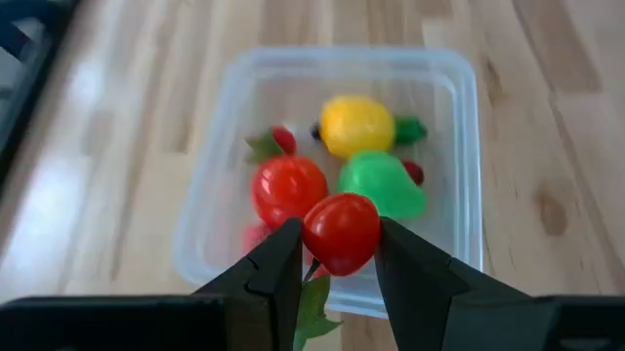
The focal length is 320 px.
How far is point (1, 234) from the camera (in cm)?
28.4
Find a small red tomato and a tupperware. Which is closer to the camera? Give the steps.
Small red tomato: at (342, 232), depth ≈ 9.3 cm
Tupperware: at (456, 211), depth ≈ 23.6 cm
Compare the depths: 9.3 < 23.6
Closer to the camera: small red tomato
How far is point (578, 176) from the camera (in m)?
0.234
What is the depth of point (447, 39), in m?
0.303
